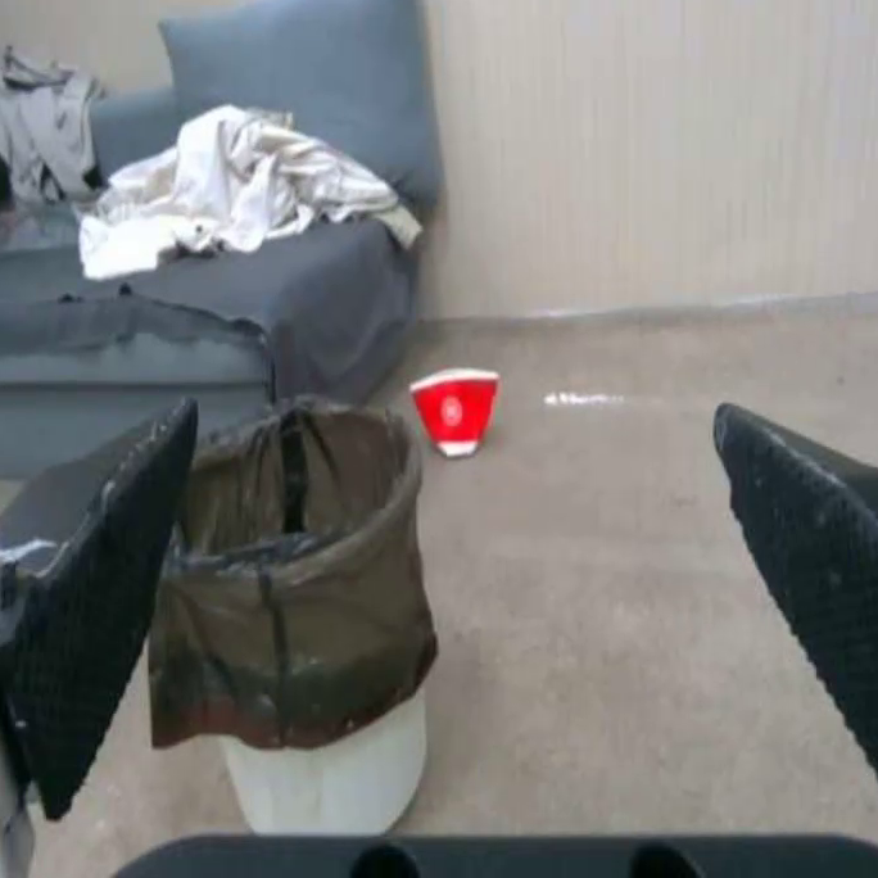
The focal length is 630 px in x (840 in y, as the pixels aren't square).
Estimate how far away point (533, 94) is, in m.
1.44
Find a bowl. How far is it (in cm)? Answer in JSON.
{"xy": [457, 411], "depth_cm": 108.9}
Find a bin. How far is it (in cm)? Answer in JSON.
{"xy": [303, 607], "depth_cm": 45.8}
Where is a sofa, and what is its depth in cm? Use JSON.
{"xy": [27, 313], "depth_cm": 115.1}
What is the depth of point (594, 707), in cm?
63.4
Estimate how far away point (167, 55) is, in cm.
167.9
